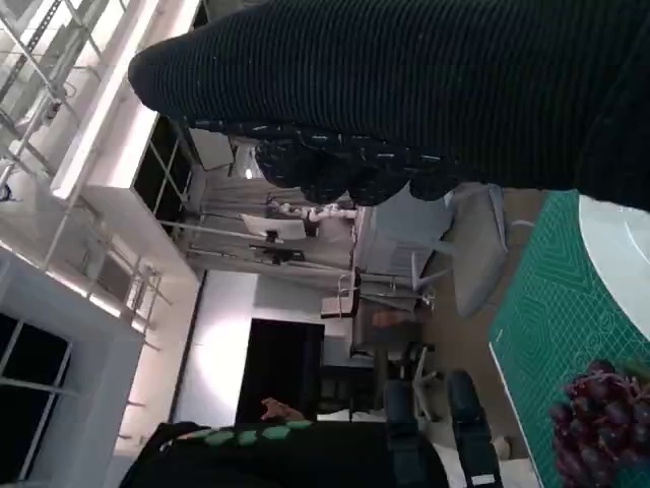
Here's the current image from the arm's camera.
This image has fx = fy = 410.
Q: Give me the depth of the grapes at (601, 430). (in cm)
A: 34.7 cm from the camera.
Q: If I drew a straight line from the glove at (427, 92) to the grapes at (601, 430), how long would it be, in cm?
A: Somewhere around 39.8 cm.
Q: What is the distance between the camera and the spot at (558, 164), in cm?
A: Roughly 6.7 cm.
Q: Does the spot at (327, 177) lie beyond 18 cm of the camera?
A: No.
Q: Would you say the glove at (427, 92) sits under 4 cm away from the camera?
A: No.
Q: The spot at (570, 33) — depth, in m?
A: About 0.060 m.
